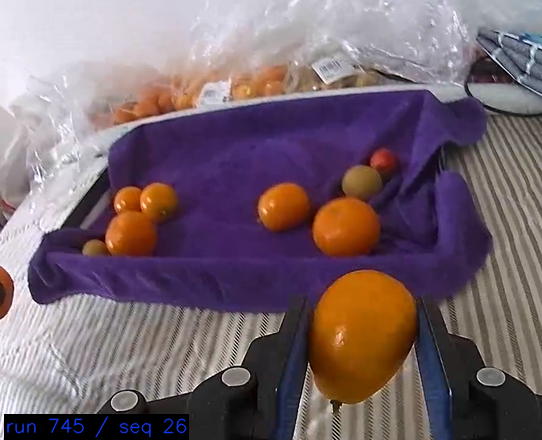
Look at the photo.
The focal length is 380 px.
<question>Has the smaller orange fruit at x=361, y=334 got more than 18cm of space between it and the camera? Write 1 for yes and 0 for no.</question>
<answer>0</answer>
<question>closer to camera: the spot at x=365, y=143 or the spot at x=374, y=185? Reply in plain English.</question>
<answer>It looks like the spot at x=374, y=185 is nearer.</answer>
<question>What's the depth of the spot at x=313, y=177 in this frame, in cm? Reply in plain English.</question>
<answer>29.3cm from the camera.</answer>
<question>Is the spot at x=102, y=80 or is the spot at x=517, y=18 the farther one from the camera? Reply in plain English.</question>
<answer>The spot at x=102, y=80 is the more distant one.</answer>
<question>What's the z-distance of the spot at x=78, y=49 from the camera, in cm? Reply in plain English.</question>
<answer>About 55.7cm from the camera.</answer>
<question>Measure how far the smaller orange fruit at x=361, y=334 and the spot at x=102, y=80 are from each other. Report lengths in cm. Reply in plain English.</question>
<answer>Roughly 48.5cm in a straight line.</answer>
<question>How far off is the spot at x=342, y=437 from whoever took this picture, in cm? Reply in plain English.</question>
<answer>Roughly 15.7cm from the viewpoint.</answer>
